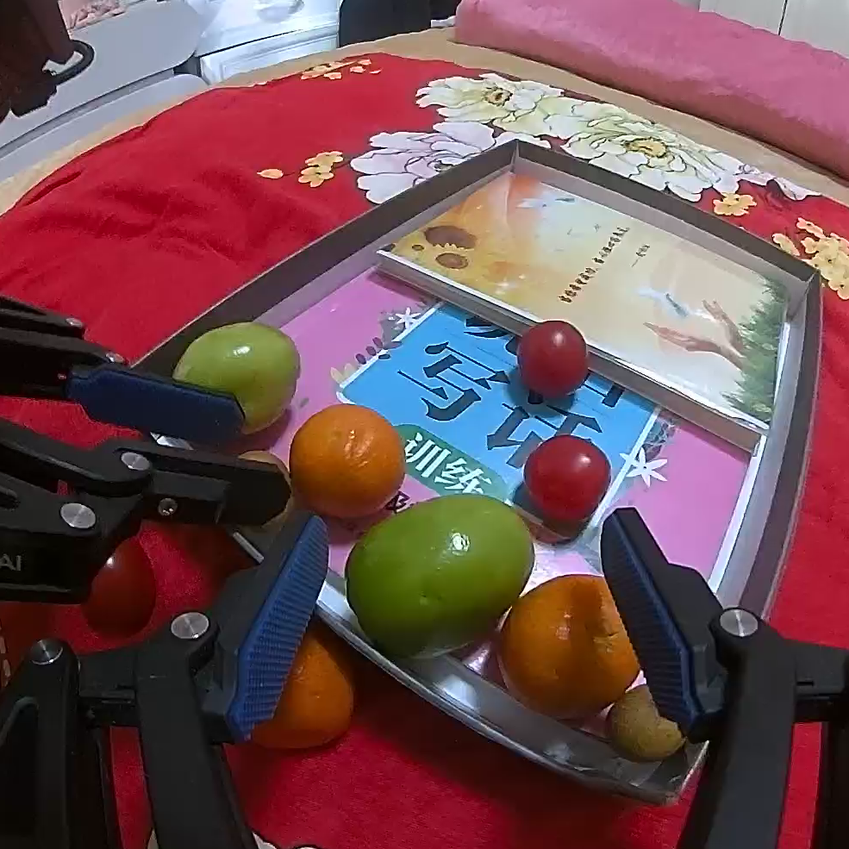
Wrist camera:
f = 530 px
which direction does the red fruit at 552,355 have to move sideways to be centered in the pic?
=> left
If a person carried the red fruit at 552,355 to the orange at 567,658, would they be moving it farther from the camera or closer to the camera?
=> closer
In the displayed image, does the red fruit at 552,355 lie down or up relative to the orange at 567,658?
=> up
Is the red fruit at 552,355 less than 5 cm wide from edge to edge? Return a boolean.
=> true
